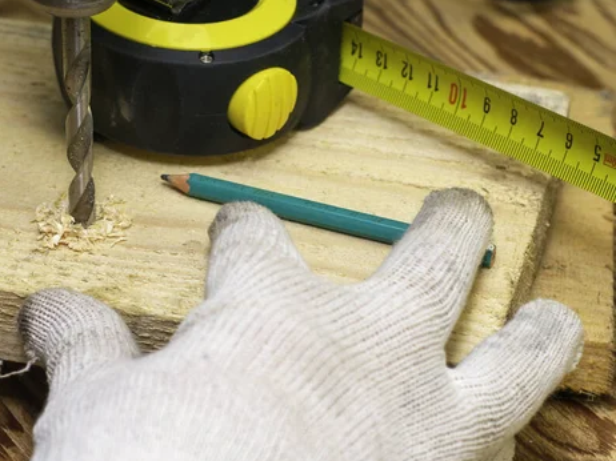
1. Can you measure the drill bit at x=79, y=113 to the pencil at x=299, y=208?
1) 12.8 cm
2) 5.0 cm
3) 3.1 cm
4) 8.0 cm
4
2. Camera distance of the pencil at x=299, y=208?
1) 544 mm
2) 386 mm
1
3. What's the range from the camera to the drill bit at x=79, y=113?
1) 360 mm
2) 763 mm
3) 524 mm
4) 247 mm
3
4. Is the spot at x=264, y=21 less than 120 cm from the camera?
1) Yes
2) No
1
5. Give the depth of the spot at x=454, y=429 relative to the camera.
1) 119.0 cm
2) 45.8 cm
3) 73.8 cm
2
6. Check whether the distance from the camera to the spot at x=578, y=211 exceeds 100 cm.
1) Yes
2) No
2
